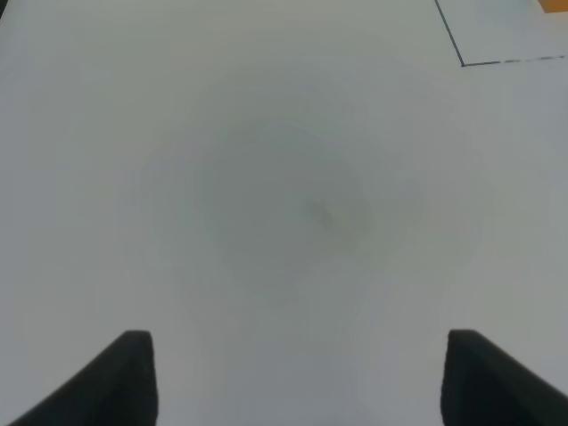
70 centimetres — is point (26, 210) closer than that to the camera?
(A) No
(B) Yes
B
What's the distance from my viewpoint to point (61, 97)?
(A) 76.5 centimetres
(B) 48.0 centimetres
B
How far are point (186, 339) and point (501, 48) from each other?
(A) 38.3 centimetres
(B) 17.7 centimetres
A
farther from camera: point (501, 48) or point (186, 339)?
(A) point (501, 48)
(B) point (186, 339)
A
Seen from the camera, which is farther off, point (284, 15) or point (184, 315)?
(A) point (284, 15)
(B) point (184, 315)
A
Quick one: depth of point (111, 300)?
(A) 37.1 centimetres
(B) 71.6 centimetres
(C) 137.9 centimetres
A
What is the direct line distance between point (61, 97) and point (184, 315)?
(A) 12.1 centimetres
(B) 6.0 centimetres
(C) 3.0 centimetres
(D) 24.3 centimetres
D
